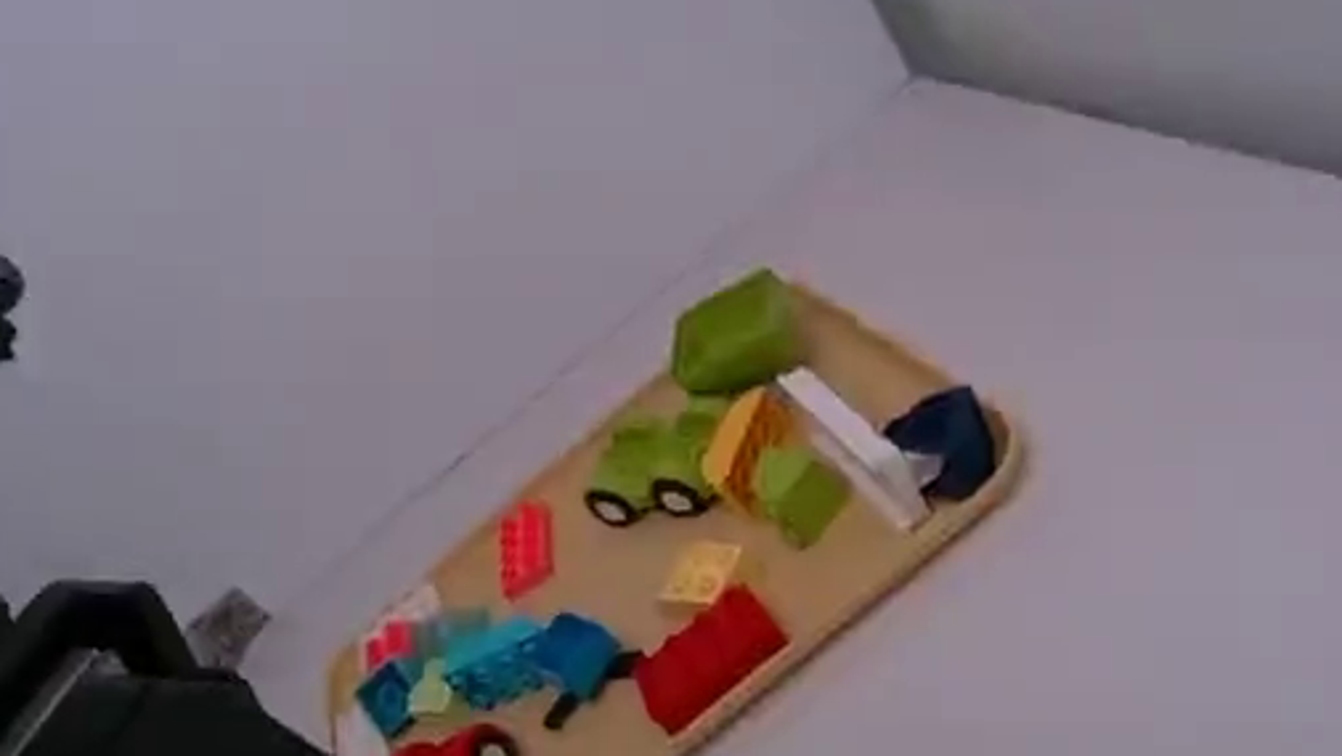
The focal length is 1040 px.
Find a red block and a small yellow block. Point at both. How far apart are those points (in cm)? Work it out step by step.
Red block: pixel (701, 664), depth ≈ 43.2 cm
Small yellow block: pixel (706, 566), depth ≈ 47.5 cm
Gap across the image ≈ 3.7 cm
Depth gap = 47.5 − 43.2 = 4.3 cm
Total distance = √(gap across the image² + depth gap²) = √(3.7² + 4.3²) = 5.7 cm
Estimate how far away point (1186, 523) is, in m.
0.36
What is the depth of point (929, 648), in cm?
39.5
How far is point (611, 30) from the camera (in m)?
0.68
